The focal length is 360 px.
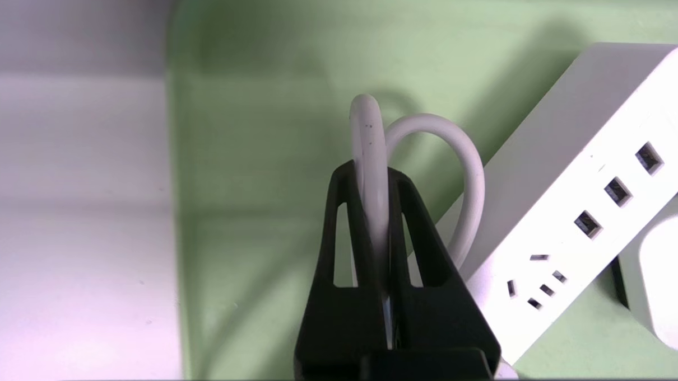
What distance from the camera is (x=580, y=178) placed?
0.118 metres

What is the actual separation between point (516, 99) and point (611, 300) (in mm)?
107

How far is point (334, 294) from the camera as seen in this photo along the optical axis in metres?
0.082

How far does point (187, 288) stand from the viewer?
159 mm

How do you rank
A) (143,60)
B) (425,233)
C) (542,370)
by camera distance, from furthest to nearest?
(542,370) > (143,60) > (425,233)

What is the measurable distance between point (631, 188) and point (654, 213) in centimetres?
1.4

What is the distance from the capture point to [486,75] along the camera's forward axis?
144mm

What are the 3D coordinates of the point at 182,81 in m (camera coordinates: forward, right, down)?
(0.140, -0.061, -0.043)

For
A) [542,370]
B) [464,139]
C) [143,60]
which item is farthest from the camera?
[542,370]

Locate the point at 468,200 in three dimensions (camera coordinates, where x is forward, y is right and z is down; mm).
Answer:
(122, 44, 3)

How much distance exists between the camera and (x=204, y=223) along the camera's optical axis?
0.499ft

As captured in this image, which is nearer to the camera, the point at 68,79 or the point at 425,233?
the point at 425,233

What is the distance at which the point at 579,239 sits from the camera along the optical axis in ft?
0.406

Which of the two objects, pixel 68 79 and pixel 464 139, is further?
pixel 68 79

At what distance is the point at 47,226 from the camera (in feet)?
0.497

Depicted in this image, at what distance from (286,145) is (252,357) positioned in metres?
0.098

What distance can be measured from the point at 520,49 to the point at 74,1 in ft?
0.569

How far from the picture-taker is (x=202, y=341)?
16.3cm

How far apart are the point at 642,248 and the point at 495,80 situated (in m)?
0.085

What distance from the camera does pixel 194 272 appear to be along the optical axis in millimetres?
156

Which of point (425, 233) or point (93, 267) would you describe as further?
point (93, 267)

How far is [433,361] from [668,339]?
0.145 m

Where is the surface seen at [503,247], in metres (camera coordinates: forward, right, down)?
(0.120, 0.055, 0.019)
